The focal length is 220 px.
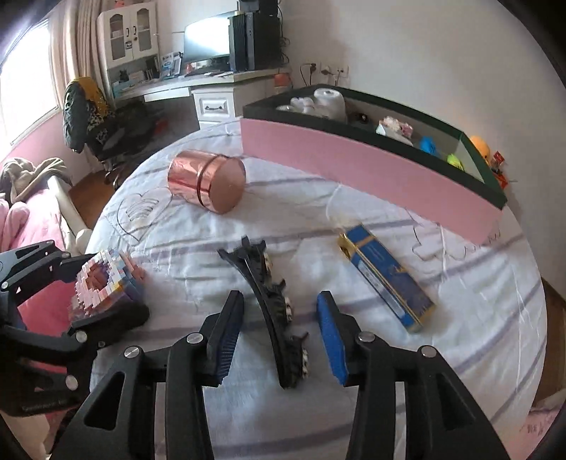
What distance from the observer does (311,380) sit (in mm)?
88

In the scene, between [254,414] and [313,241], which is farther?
[313,241]

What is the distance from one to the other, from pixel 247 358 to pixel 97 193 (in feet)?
6.686

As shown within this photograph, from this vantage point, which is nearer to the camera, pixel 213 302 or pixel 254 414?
pixel 254 414

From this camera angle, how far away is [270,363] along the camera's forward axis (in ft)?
0.307

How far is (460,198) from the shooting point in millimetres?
132

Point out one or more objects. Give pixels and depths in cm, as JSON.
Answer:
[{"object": "rose-gold canister", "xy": [207, 180], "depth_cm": 13.7}, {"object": "long black hair clip", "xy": [272, 311], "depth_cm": 10.3}, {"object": "blue carton", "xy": [386, 280], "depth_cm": 11.2}]

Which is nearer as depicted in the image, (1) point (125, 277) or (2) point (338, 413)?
(2) point (338, 413)

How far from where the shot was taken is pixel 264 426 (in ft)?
0.236

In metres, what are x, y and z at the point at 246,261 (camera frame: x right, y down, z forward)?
(-0.018, 0.011, 0.123)

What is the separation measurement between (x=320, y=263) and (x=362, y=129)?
11.2 centimetres

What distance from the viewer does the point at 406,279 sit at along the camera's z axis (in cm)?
11.1

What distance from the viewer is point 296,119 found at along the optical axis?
172 millimetres

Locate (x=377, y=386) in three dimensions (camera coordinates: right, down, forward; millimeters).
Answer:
(30, 43, 51)

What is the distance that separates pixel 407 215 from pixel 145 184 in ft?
0.832

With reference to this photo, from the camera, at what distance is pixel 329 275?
0.419ft

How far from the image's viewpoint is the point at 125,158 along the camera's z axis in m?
1.371

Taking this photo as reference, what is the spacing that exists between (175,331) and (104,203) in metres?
1.763
